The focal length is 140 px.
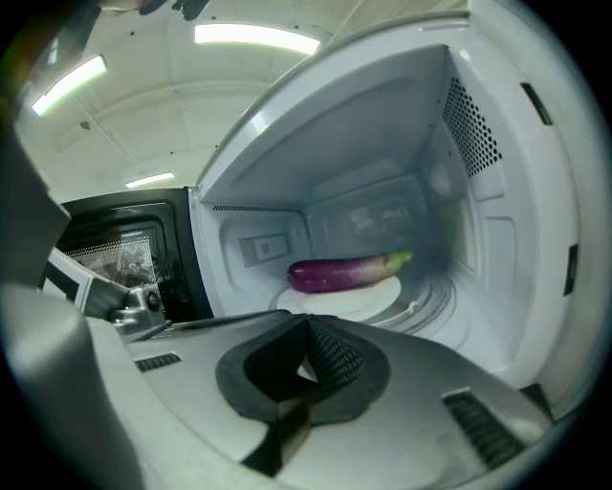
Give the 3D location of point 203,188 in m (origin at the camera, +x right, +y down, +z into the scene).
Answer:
(-0.133, -0.069, 0.156)

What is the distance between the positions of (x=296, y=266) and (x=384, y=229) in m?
0.206

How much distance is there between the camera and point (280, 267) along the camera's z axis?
304mm

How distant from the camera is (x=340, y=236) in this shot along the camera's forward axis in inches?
13.45

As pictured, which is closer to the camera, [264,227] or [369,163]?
[369,163]

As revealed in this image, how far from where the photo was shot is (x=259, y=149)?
0.105m

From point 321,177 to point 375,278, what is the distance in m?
0.175

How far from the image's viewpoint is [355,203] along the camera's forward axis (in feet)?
1.001

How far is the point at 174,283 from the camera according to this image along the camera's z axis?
0.475 ft

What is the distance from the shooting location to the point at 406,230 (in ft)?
0.842

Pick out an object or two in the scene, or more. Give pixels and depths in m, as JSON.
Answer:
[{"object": "eggplant", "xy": [344, 273], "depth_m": 0.169}, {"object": "white plate", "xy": [356, 300], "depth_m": 0.149}]

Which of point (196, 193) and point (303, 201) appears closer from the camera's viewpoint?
point (196, 193)

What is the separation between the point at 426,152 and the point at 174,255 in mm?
339

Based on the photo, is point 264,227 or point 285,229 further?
point 285,229

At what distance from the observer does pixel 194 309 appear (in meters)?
0.155

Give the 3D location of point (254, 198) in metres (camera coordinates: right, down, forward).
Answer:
(-0.083, -0.069, 0.218)

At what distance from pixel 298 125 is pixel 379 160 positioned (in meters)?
0.160

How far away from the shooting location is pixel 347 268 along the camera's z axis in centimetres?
17.1
